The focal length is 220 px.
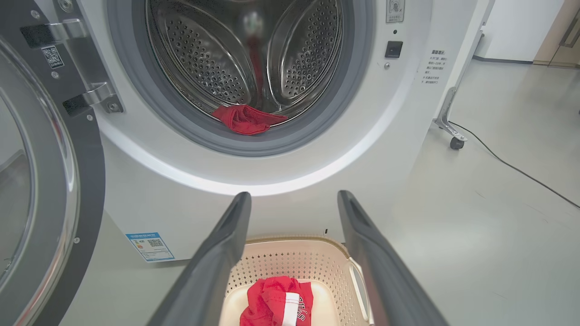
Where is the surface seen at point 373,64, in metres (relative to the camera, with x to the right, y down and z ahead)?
(0.117, -0.156, 0.308)

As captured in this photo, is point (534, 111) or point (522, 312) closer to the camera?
point (522, 312)

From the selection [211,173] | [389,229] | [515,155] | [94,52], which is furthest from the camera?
[515,155]

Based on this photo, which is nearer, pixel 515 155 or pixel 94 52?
pixel 94 52

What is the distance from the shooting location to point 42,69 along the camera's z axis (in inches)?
7.88

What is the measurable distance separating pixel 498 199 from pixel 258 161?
0.841 metres

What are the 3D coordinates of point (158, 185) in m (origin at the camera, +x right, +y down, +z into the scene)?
(-0.221, 0.017, 0.373)

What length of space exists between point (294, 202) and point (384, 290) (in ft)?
1.239

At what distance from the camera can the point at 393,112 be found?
0.342 metres

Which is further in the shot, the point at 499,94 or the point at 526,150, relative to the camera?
the point at 499,94

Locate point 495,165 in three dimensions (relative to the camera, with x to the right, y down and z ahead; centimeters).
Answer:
(83.5, -4.6, 87.6)

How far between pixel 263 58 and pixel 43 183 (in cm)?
52.6

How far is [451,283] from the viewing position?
51.1 centimetres

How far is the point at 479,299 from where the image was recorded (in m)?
0.482

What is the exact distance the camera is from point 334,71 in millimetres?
336

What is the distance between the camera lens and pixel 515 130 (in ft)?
3.568

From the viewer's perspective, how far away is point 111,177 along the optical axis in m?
0.351

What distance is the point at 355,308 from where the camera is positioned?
368mm

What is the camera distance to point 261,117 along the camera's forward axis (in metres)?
0.418

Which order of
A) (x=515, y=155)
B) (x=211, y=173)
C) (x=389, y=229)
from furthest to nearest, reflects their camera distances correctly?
1. (x=515, y=155)
2. (x=389, y=229)
3. (x=211, y=173)

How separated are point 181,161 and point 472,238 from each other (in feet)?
2.495

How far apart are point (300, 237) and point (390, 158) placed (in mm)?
223

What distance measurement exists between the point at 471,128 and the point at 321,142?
44.19 inches
